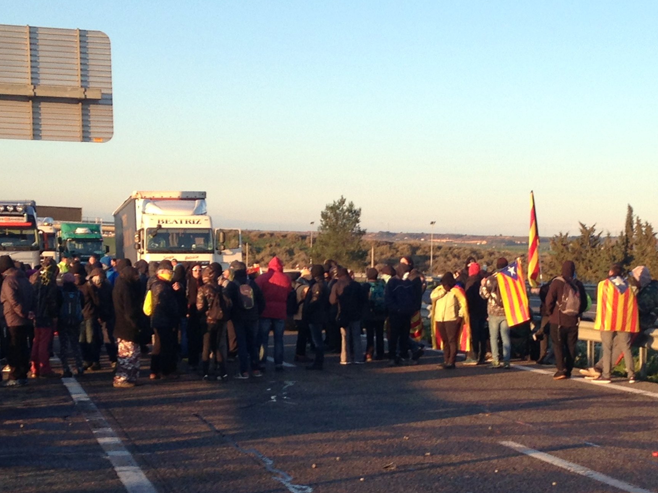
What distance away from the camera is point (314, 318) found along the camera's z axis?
20.5 meters

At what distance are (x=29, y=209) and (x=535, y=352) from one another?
1118 inches

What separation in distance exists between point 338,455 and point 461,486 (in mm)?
2088

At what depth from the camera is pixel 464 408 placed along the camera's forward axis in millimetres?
14876

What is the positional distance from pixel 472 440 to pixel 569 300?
20.4 ft

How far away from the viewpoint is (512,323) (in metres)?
19.8

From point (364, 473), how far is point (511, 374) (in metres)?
9.22

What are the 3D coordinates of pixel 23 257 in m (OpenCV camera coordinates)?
(-10.90, 0.45, 43.19)

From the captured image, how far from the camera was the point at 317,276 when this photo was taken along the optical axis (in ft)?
69.0

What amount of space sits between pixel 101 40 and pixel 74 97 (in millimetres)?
1421

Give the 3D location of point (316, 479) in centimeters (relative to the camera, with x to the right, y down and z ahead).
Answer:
(-11, 199, 1002)

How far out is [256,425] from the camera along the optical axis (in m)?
13.7

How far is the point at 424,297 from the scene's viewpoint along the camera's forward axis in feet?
79.4

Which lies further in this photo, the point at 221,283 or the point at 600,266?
the point at 600,266

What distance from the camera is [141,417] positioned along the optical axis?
1467 cm

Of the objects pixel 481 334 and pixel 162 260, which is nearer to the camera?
pixel 481 334

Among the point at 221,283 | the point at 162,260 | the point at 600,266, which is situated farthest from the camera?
the point at 600,266

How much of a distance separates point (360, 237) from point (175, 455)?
6688cm

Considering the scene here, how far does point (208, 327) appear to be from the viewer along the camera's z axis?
748 inches

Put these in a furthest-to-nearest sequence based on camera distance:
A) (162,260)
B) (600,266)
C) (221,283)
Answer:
1. (600,266)
2. (162,260)
3. (221,283)

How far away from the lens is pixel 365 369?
20647 millimetres

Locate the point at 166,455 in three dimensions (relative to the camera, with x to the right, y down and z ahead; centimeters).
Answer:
(-158, 205, 1154)

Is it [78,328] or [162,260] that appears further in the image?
[162,260]
